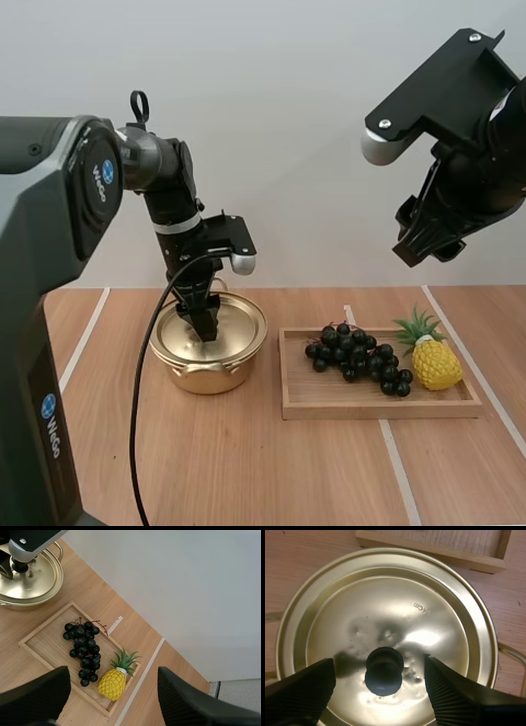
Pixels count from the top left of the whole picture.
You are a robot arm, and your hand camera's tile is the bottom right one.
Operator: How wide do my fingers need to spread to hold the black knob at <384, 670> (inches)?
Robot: The black knob at <384, 670>: about 0.9 inches.
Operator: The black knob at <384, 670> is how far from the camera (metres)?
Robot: I'd estimate 0.098 metres.
